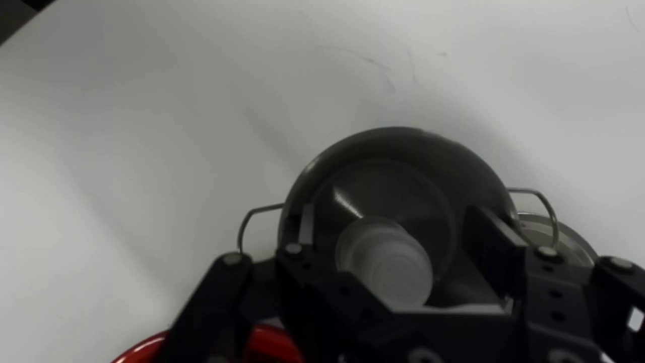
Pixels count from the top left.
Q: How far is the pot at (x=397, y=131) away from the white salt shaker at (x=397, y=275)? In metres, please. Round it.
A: 0.06 metres
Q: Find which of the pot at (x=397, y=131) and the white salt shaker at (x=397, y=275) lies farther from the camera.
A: The pot
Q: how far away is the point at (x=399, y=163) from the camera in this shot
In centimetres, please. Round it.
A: 18 centimetres
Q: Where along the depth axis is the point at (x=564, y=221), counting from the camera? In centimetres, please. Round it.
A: 22 centimetres
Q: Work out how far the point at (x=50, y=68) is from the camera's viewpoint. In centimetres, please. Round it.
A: 24 centimetres
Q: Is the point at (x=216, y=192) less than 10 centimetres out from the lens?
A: No
